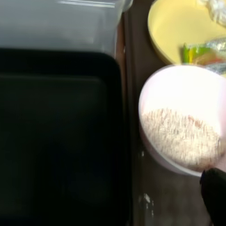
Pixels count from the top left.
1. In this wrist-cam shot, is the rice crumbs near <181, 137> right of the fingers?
Yes
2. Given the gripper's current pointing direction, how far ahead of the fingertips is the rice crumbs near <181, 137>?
0.129 m
